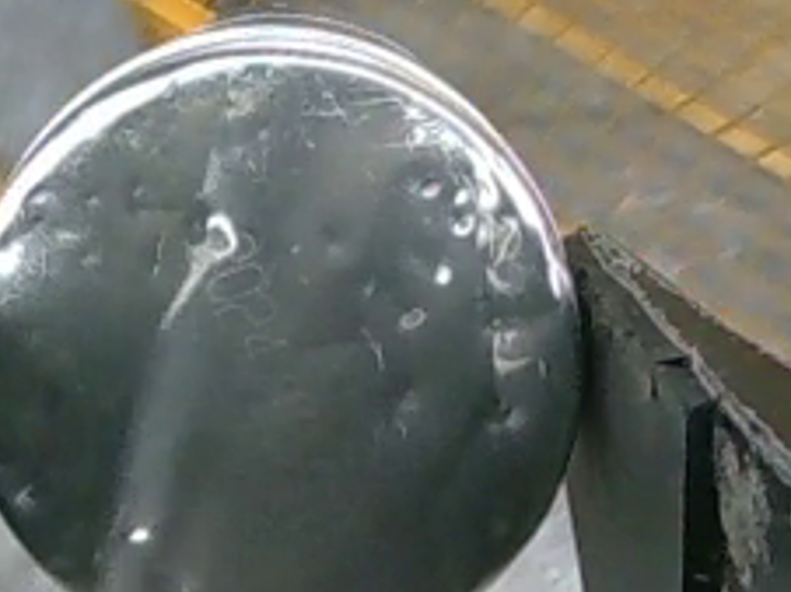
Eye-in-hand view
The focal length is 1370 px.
The real width of the silver-lidded jar at (274, 320) is roughly 0.056 m.
